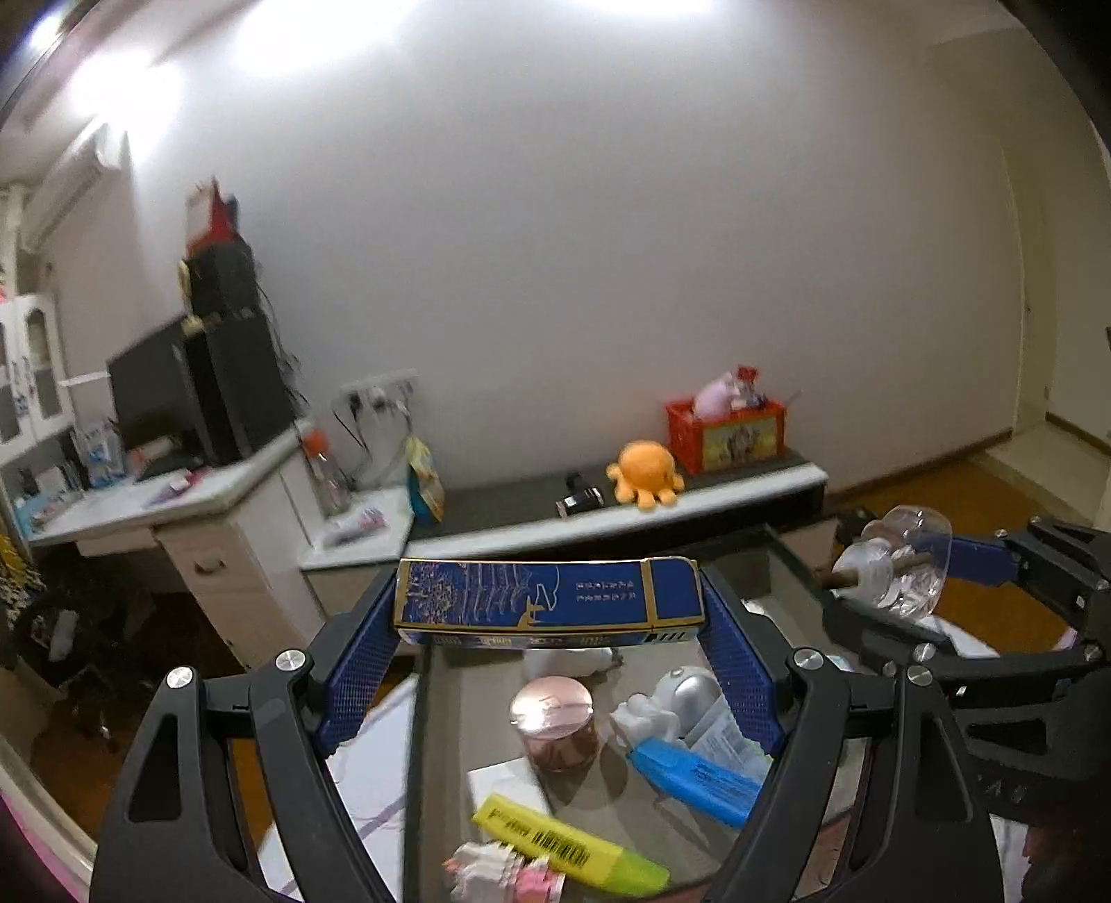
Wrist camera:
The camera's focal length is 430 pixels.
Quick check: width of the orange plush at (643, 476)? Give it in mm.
169
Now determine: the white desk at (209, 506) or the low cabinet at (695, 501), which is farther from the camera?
low cabinet
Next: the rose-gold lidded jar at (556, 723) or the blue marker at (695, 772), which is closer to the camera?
blue marker
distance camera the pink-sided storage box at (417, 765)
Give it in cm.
18.2
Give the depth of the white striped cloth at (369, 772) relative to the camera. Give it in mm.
211
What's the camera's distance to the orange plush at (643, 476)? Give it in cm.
105.1
